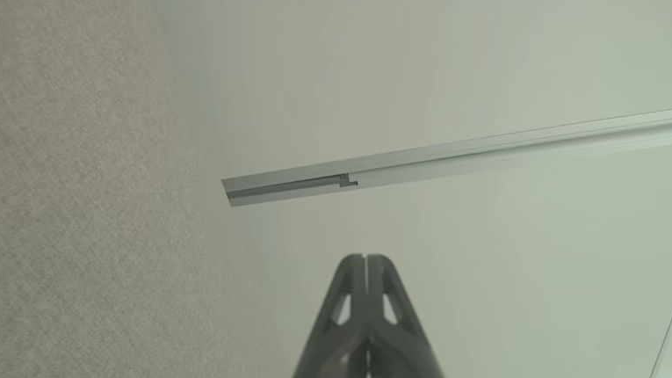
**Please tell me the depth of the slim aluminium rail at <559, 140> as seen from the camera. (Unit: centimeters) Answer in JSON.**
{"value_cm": 70.7}

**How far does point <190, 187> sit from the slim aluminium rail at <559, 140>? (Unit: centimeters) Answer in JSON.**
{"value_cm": 60.6}

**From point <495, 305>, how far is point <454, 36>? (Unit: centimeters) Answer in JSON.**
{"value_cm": 55.4}

